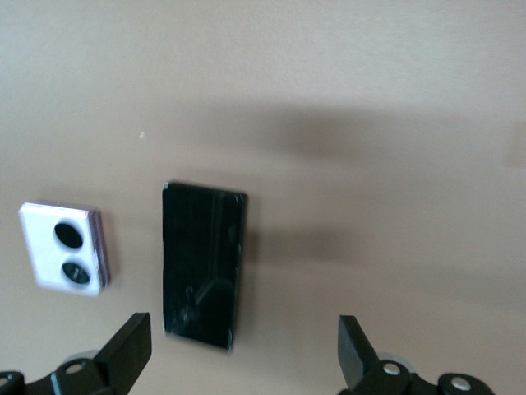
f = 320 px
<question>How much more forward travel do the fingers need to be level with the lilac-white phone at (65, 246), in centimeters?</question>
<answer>about 13.7 centimeters</answer>
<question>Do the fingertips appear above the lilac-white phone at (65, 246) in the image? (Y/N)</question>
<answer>N</answer>
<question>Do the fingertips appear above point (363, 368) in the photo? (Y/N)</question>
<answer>Y</answer>
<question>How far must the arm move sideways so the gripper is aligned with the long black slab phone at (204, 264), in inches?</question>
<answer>left by 1.7 inches</answer>
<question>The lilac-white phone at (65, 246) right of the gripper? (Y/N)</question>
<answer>N</answer>
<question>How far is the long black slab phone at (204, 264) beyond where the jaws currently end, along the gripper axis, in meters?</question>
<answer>about 0.107 meters</answer>
